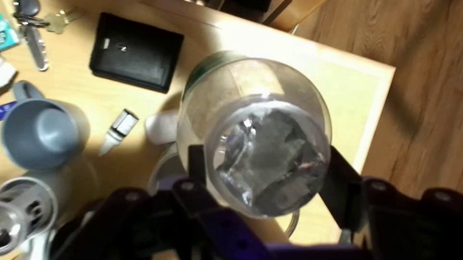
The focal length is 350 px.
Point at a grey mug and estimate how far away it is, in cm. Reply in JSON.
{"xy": [46, 127], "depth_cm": 48.4}
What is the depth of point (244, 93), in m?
0.165
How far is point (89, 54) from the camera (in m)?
0.480
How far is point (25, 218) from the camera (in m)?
0.362
